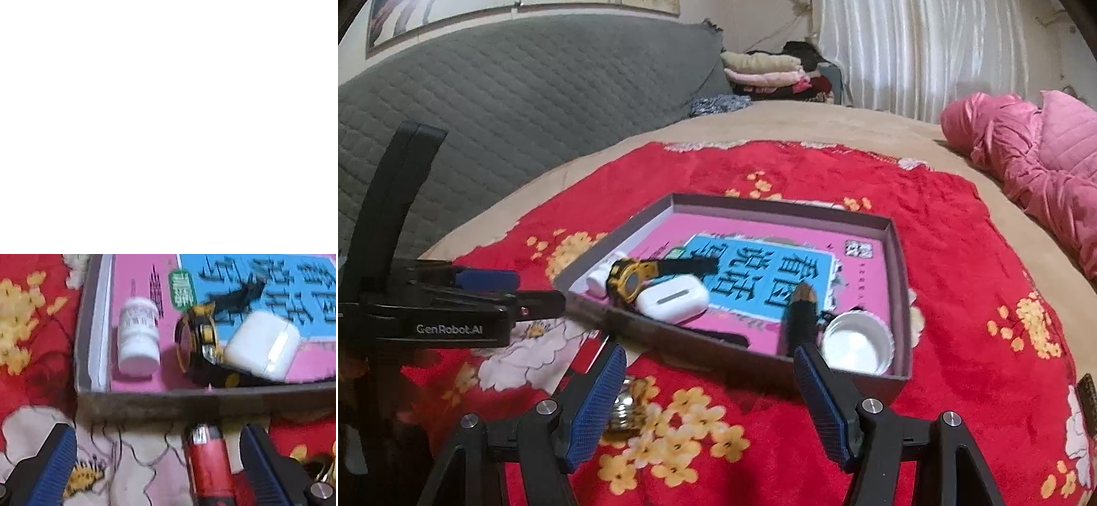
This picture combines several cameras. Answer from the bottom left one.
estimated width of the white pill bottle @ 138,337 - 2.7cm
longest extent of the white pill bottle @ 138,337 - 5.3cm
range to the red lighter @ 211,492 - 15.6cm
direct distance the shallow grey tray @ 142,401–the yellow-black watch @ 205,341 - 4.6cm
